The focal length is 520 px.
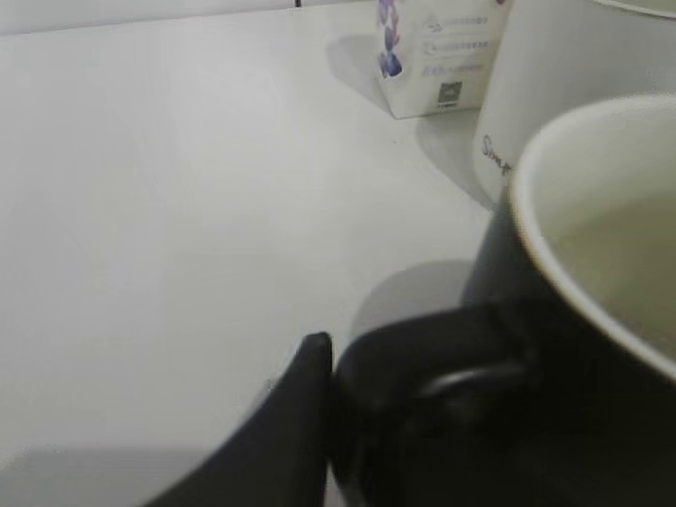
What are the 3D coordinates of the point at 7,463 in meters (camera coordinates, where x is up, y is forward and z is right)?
(-0.062, 0.143, -0.090)

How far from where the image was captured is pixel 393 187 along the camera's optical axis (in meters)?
0.223

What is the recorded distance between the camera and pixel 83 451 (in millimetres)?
145

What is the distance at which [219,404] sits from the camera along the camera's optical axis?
154mm

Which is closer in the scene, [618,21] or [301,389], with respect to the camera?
[301,389]

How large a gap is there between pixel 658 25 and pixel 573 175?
0.194 feet

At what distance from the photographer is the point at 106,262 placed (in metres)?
0.195

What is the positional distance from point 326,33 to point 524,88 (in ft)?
0.605

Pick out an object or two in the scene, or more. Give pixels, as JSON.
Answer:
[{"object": "cup", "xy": [592, 317]}]

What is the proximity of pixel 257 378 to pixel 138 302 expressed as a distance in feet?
0.176

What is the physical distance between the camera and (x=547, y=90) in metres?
0.174

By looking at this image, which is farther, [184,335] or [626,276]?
[184,335]

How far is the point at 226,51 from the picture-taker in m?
0.317

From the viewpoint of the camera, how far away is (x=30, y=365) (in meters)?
0.164

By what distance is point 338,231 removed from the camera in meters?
0.204

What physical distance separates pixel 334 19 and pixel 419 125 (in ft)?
0.447

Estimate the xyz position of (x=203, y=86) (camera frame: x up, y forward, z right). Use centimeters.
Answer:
(8.2, 28.7, -7.4)

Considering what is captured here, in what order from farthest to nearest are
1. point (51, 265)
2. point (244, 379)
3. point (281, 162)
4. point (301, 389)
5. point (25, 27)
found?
point (25, 27) → point (281, 162) → point (51, 265) → point (244, 379) → point (301, 389)
